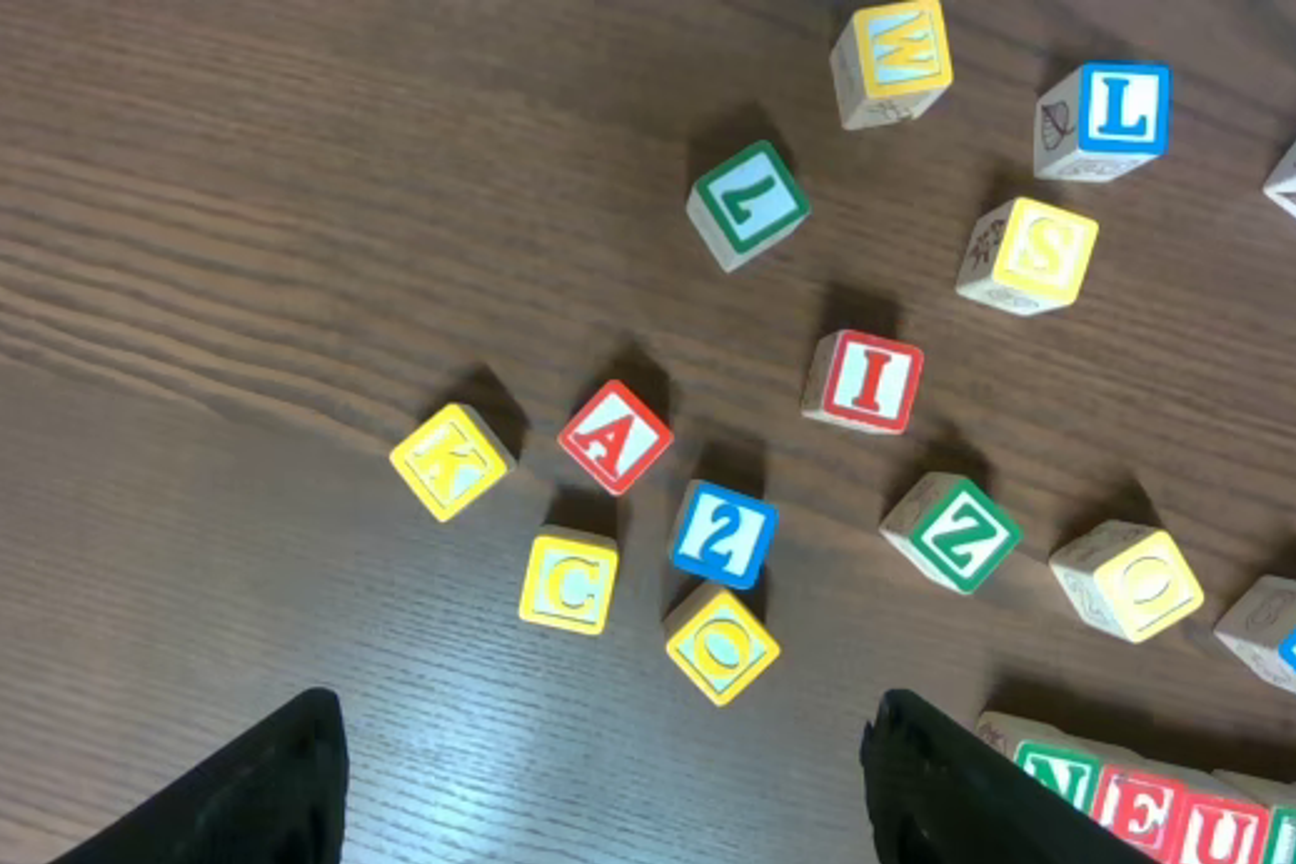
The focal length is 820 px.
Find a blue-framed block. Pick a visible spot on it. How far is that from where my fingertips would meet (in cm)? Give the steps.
Where the fingertips would meet: pixel (591, 737), depth ≈ 9.5 cm
Blue-framed block: pixel (712, 565), depth ≈ 27.6 cm
Ahead = object depth - fingertip depth = 27.6 - 9.5 = 18.1 cm
Right of the fingertips ≈ 3.9 cm
Down from the fingertips ≈ 0.5 cm
Total distance = sqrt(ahead^2 + right^2 + down^2) = sqrt(18.1^2 + 3.9^2 + 0.5^2) = 18.5 cm
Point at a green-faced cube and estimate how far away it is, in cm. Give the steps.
Position in the image: (747, 198)
Edge pixels: (720, 165), (770, 242)
Apparent size = sqrt((770 - 720)^2 + (242 - 165)^2) = 92 px
Real size ≈ 3.1 cm
Distance = focal length * real size / apparent size = 820 * 3.1 / 92 = 27.6 cm
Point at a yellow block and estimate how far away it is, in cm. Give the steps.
Position in the image: (453, 460)
Edge pixels: (412, 491), (488, 430)
Apparent size = sqrt((488 - 412)^2 + (491 - 430)^2) = 97 px
Real size ≈ 3.3 cm
Distance = focal length * real size / apparent size = 820 * 3.3 / 97 = 27.9 cm
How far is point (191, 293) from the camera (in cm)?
30.6
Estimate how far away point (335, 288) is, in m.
0.306
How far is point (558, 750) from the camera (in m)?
0.309
